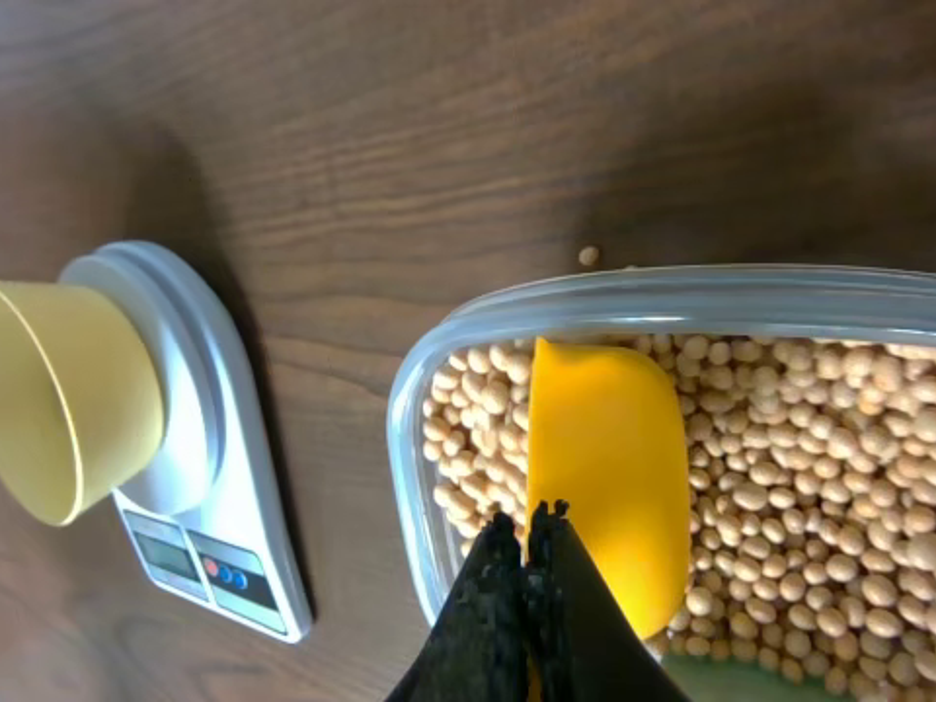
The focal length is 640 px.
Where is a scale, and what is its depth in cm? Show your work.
Location: (197, 504)
Opposite edges: (134, 242), (228, 617)
Apparent span = sqrt((228 - 134)^2 + (617 - 242)^2) = 387 px
Real span ≈ 22.0 cm
Distance = focal length * real span / apparent span = 640 * 22.0 / 387 = 36.4 cm
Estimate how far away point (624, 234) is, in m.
0.200
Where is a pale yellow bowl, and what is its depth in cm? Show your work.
Location: (90, 410)
Opposite edges: (5, 281), (110, 490)
Apparent span = sqrt((110 - 5)^2 + (490 - 281)^2) = 234 px
Real span ≈ 10.3 cm
Distance = focal length * real span / apparent span = 640 * 10.3 / 234 = 28.2 cm
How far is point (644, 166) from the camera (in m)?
0.191
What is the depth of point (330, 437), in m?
0.303
